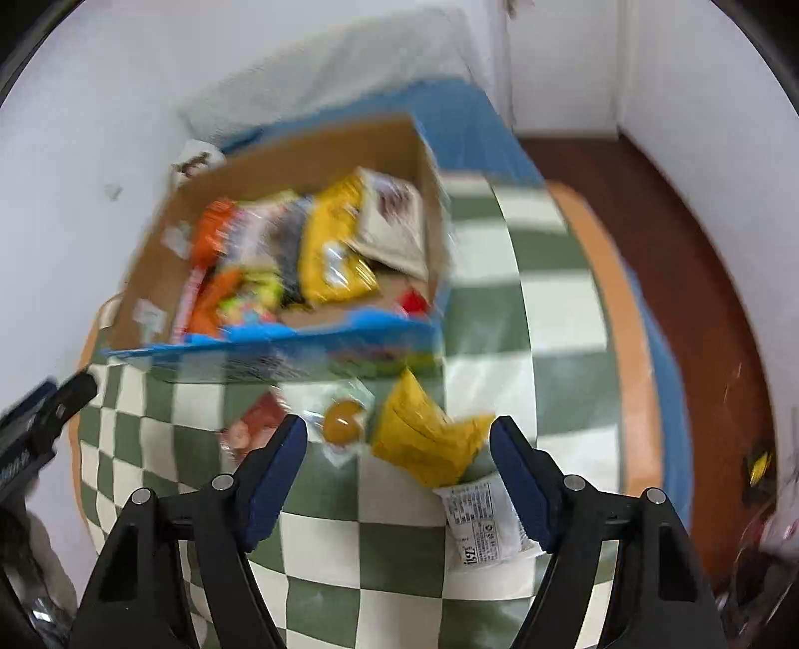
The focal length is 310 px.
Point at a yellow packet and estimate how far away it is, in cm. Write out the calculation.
Location: (414, 438)
Edge pixels: (382, 410), (473, 458)
Apparent size = sqrt((473 - 382)**2 + (458 - 410)**2) = 103 px
Real size ~ 8.4 cm
Depth = focal length * real size / apparent size = 310 * 8.4 / 103 = 25.3 cm
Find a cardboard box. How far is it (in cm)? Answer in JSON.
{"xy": [359, 339], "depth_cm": 19.4}
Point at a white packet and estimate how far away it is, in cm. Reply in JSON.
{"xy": [484, 521], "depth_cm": 22.1}
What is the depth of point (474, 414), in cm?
25.1
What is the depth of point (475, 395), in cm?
25.5
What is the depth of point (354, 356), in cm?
22.4
